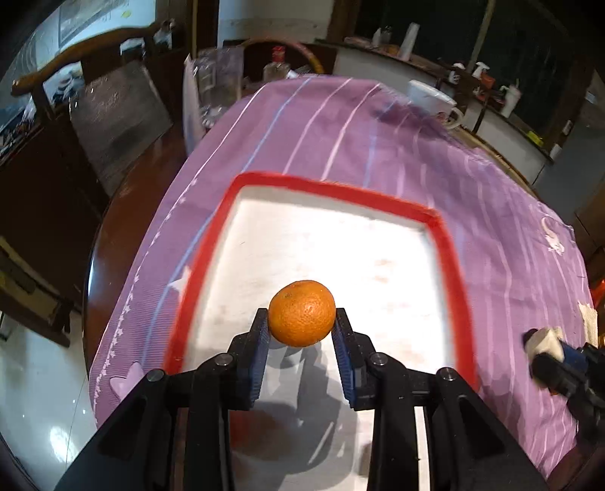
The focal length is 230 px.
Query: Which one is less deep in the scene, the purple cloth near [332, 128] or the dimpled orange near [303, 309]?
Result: The dimpled orange
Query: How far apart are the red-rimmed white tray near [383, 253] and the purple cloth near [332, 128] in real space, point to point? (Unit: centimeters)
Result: 17.5 cm
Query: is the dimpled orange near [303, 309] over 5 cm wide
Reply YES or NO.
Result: NO
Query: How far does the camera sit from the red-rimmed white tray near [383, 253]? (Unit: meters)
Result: 0.201 m
